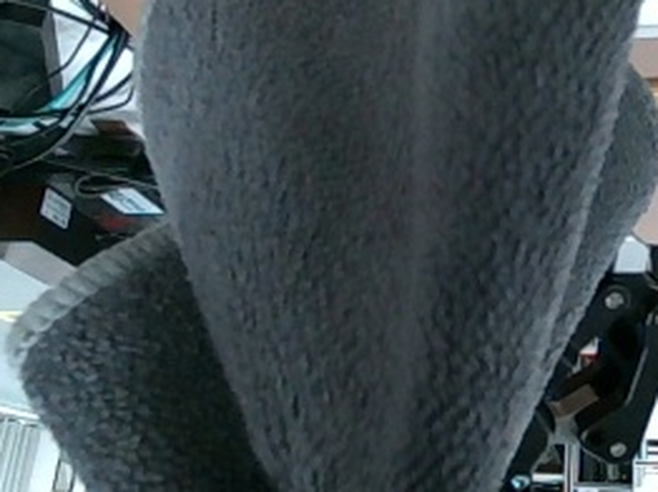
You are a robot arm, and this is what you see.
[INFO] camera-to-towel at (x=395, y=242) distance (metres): 0.139
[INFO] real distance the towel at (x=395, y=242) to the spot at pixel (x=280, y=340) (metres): 0.021
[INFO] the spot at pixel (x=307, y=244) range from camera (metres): 0.141
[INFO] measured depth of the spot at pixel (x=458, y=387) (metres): 0.129
